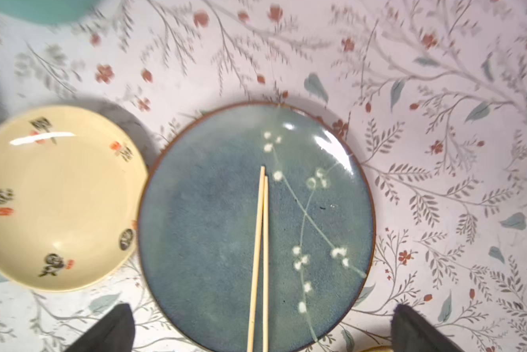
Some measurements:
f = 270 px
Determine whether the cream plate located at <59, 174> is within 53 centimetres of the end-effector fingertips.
yes
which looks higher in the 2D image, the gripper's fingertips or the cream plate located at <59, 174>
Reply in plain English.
In the 2D image, the cream plate located at <59, 174> appears higher than the gripper's fingertips.
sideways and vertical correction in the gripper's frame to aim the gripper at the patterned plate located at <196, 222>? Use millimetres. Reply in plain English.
In the gripper frame, pointing the fingers straight at the patterned plate located at <196, 222> calls for a shift of 65 millimetres left and 64 millimetres down.
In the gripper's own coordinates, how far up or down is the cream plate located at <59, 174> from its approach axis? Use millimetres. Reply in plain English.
In the gripper's frame, the vertical correction needed to align with the cream plate located at <59, 174> is 25 millimetres down.
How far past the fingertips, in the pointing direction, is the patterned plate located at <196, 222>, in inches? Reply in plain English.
Measured along the approach axis, the fingertips are short of the patterned plate located at <196, 222> by 6 inches.
